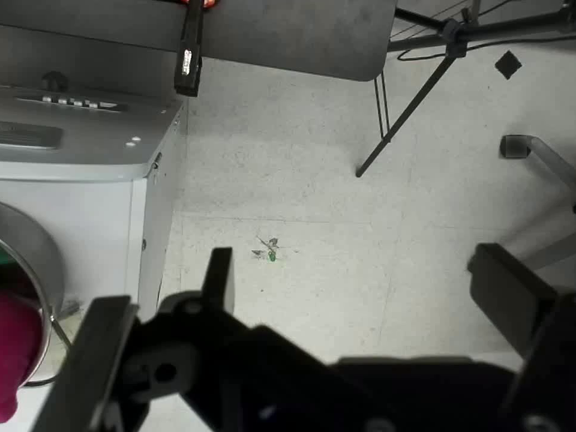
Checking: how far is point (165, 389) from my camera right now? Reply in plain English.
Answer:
Depth: 113 millimeters.
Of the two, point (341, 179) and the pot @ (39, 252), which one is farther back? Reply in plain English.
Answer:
The farther one is point (341, 179).
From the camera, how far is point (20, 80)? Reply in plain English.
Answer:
935 millimeters from the camera.
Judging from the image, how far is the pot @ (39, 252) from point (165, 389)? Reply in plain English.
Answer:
Around 176 millimeters.
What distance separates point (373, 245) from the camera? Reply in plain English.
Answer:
The camera is 1167 millimeters from point (373, 245).
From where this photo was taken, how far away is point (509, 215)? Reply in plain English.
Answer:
Somewhere near 1215 millimeters.
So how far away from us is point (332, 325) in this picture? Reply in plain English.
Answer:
1209 millimeters, roughly.
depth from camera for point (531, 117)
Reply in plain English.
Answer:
It's roughly 1157 millimeters from the lens.
